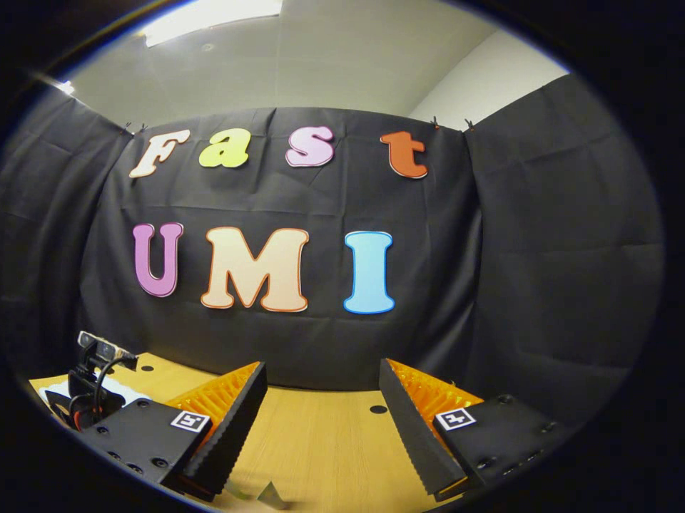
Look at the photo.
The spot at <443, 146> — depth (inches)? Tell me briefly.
I'd estimate 35 in.

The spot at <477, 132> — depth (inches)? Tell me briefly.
I'd estimate 32 in.

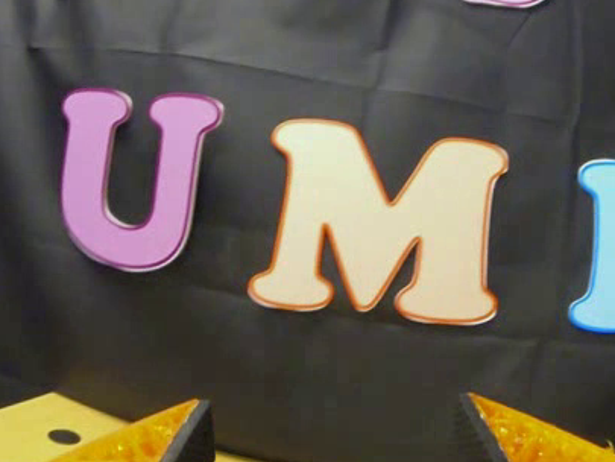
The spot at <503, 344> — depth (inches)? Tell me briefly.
I'd estimate 27 in.

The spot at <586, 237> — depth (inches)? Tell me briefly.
I'd estimate 27 in.

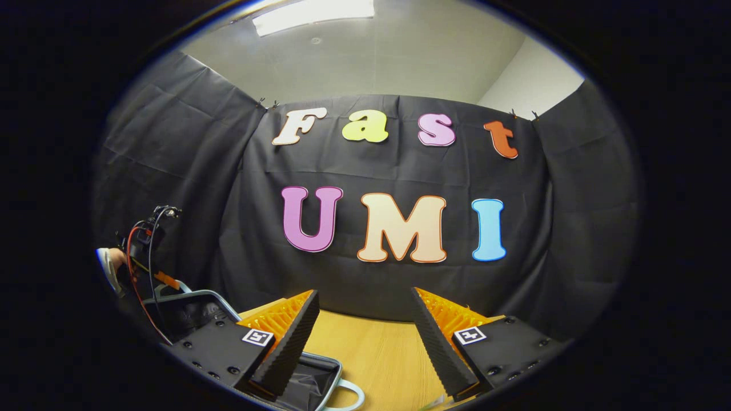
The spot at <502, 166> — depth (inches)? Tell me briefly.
I'd estimate 28 in.

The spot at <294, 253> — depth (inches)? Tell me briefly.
I'd estimate 29 in.

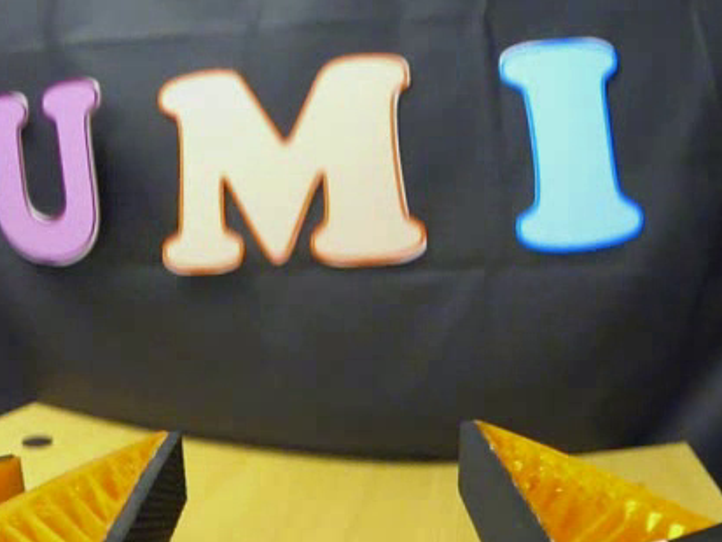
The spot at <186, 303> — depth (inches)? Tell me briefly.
I'd estimate 31 in.

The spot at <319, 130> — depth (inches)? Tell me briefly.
I'd estimate 29 in.

